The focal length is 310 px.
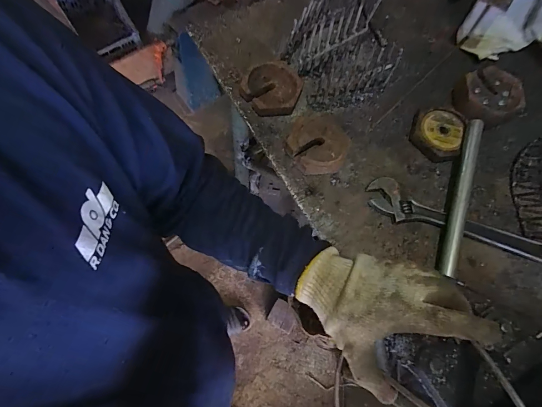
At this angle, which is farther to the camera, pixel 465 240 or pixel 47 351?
pixel 465 240

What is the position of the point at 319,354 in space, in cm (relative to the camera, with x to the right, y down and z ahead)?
(18.8, 58.9, 121.6)

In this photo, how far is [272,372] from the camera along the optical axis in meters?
1.195

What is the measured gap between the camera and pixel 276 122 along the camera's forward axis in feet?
1.745

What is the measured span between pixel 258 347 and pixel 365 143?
97.4 cm

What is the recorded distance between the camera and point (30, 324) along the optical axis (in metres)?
0.167

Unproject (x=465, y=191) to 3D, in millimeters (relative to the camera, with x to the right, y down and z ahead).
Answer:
(304, -19, 487)

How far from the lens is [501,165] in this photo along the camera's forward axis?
0.545 metres

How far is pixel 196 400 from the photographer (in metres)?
0.288

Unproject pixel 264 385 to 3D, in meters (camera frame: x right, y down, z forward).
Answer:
(-0.026, 0.688, 1.178)

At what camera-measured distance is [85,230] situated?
0.643ft

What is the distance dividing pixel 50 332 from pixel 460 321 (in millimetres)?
300

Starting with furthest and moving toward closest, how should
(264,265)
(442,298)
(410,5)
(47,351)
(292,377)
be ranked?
1. (292,377)
2. (410,5)
3. (264,265)
4. (442,298)
5. (47,351)

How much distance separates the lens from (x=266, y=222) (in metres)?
0.348

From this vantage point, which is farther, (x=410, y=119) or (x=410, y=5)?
(x=410, y=5)

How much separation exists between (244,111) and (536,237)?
511 mm

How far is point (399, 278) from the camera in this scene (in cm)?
30.0

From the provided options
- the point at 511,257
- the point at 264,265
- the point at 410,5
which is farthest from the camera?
the point at 410,5

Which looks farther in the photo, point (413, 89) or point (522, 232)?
point (413, 89)

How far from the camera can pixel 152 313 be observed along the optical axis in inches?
10.05

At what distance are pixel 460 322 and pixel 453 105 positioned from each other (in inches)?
17.00

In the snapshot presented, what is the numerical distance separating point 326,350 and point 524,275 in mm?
893

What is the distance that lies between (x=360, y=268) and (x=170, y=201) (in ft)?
0.682
